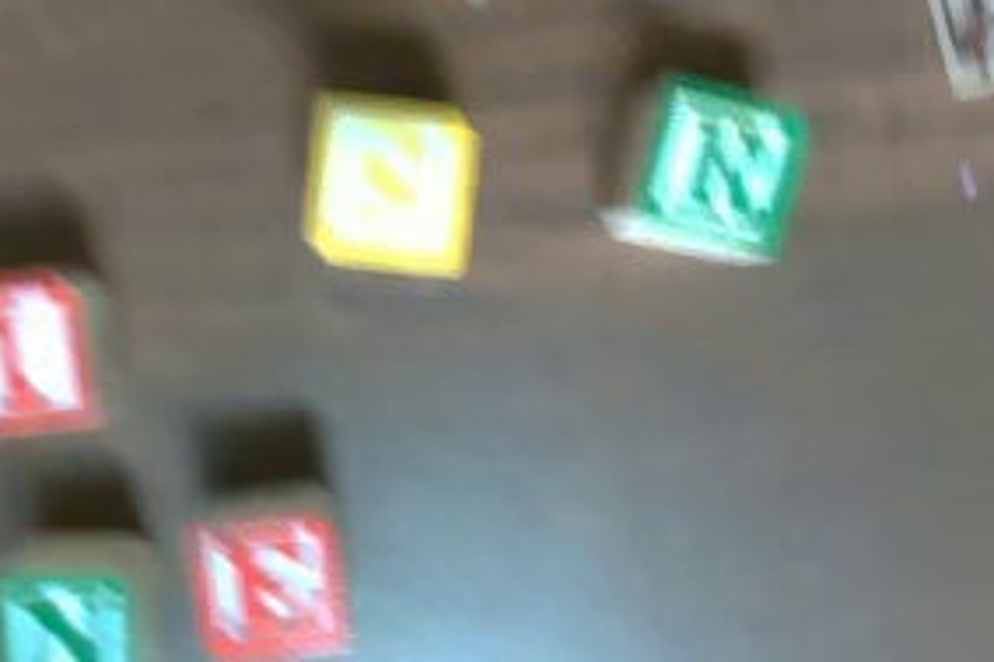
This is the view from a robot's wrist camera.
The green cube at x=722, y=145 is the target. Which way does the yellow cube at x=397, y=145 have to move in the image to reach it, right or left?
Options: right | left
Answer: right
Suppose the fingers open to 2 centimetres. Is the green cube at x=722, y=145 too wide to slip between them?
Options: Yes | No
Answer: Yes
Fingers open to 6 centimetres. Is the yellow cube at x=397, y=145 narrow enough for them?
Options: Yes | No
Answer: Yes
